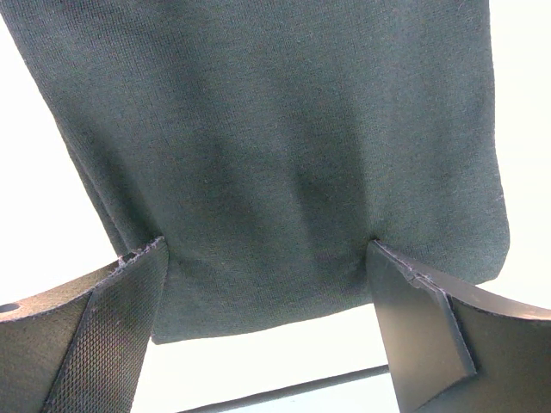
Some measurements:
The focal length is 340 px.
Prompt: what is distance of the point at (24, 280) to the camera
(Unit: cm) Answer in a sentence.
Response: The z-distance from the camera to the point at (24, 280) is 15.7cm.

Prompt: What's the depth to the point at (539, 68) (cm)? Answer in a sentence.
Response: The camera is separated from the point at (539, 68) by 12.7cm.

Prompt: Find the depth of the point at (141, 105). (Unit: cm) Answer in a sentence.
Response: The estimated depth of the point at (141, 105) from the camera is 11.5cm.

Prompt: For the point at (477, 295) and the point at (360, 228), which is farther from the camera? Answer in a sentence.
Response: For the point at (477, 295) versus the point at (360, 228), the deeper object is the point at (360, 228).

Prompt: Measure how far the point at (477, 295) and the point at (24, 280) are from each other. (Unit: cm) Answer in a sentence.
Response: From the point at (477, 295) to the point at (24, 280) it is 18.5cm.

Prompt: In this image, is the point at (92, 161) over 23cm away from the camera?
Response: no

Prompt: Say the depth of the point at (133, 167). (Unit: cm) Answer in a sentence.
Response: The point at (133, 167) appears at a camera distance of 12.5cm.

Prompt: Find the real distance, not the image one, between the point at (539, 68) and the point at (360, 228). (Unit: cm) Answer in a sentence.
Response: distance from the point at (539, 68) to the point at (360, 228) is roughly 9.1cm

